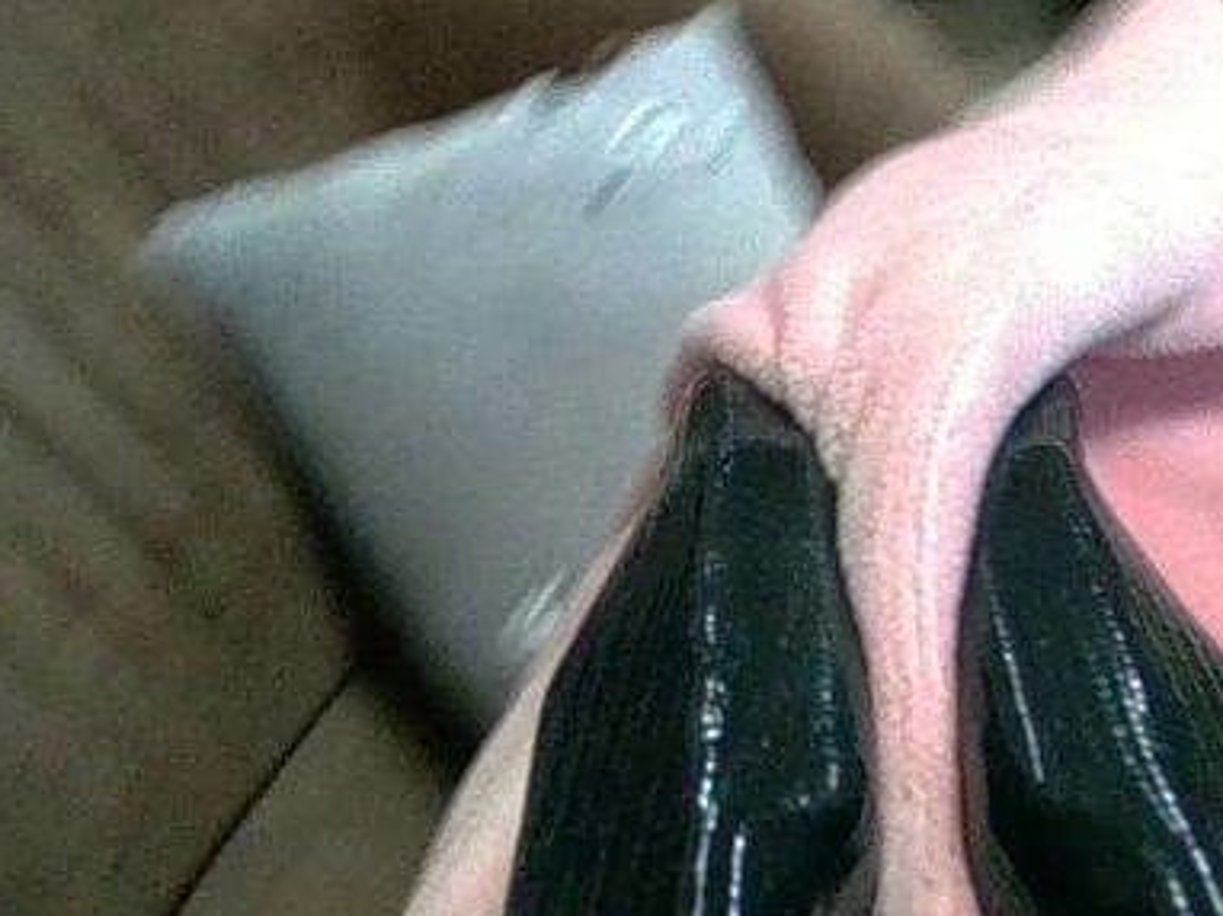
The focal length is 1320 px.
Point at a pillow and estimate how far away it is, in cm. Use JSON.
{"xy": [459, 299], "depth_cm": 51.6}
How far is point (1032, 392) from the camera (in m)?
0.084
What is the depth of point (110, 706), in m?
0.490
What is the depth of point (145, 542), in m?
0.518
